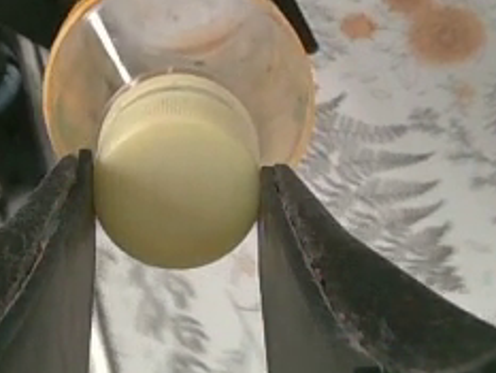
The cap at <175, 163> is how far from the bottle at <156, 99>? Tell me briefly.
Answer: Between the bottle at <156, 99> and the cap at <175, 163>, the distance is 1.2 cm.
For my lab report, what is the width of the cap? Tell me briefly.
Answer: The real width of the cap is roughly 2.8 cm.
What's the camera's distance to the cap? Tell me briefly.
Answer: The estimated depth of the cap from the camera is 14.0 cm.
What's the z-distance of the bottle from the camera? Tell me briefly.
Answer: The camera sees the bottle at a depth of 14.6 cm.
